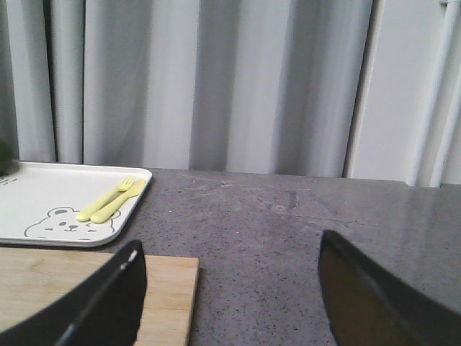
gripper translation to the cutting board at pixel <36, 277>: 20.2 cm to the left, 16.7 cm down, 20.6 cm forward
